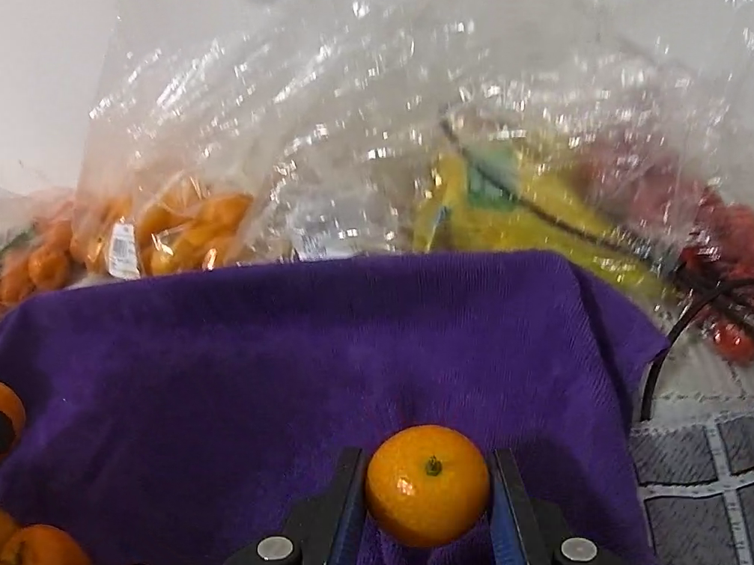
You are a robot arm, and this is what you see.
[request] To grasp the orange at <427, 476>, what opening width is needed?
[reply] 30 mm
[request] I want to know how far the orange at <427, 476> is from the purple towel at <186, 405>.
[reply] 145 mm
[request] Can you tell me whether the orange at <427, 476> or the purple towel at <186, 405> is closer to the camera?
[reply] The orange
